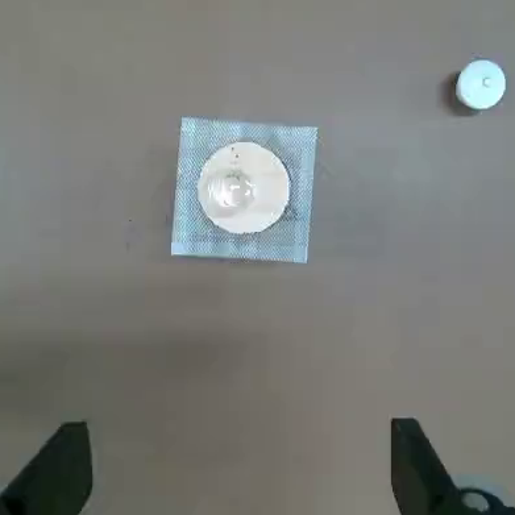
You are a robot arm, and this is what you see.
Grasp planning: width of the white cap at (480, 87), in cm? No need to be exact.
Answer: About 5 centimetres, judging by the image.
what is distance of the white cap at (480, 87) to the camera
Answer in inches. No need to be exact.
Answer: Somewhere near 22 inches.
